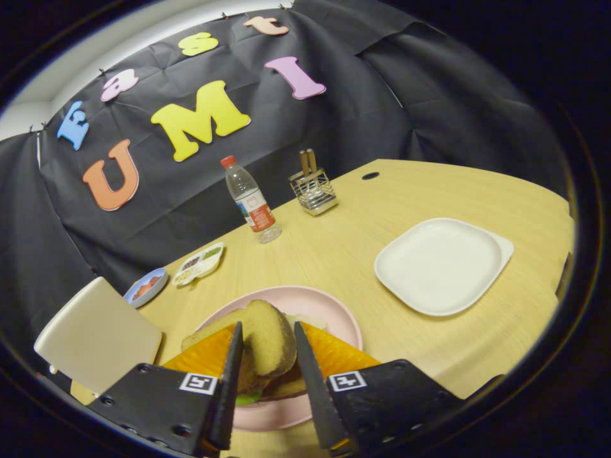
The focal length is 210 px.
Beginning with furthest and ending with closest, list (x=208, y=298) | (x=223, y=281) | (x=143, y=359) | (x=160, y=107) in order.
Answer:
(x=160, y=107) → (x=223, y=281) → (x=208, y=298) → (x=143, y=359)

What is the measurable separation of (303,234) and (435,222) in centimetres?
26.2

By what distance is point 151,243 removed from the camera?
714 mm

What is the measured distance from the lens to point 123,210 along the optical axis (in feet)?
2.08

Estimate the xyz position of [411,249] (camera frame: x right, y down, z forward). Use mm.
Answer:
(134, 28, 231)

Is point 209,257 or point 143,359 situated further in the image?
point 209,257

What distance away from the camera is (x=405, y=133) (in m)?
0.82

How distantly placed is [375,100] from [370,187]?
667mm

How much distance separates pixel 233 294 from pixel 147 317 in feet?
0.90

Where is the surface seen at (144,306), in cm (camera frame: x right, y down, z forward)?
(-44.3, 25.6, 40.4)

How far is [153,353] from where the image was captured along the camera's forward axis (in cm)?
18.7

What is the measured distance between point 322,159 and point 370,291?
74.5 cm

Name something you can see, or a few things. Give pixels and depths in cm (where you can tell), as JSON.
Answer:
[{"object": "pink plate", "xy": [331, 318], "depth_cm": 17.7}, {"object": "wire holder", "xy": [314, 190]}, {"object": "small blue dish", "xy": [145, 286]}, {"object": "black cloth wall", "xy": [368, 115], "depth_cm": 77.7}, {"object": "toaster", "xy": [99, 334]}, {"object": "divided dish", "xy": [199, 264], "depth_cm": 47.8}]

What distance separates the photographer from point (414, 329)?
5.66 inches

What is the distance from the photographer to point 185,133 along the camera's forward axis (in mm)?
649

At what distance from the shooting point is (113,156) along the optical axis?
55.1 cm

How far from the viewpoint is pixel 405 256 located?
229mm

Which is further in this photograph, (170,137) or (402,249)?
(170,137)
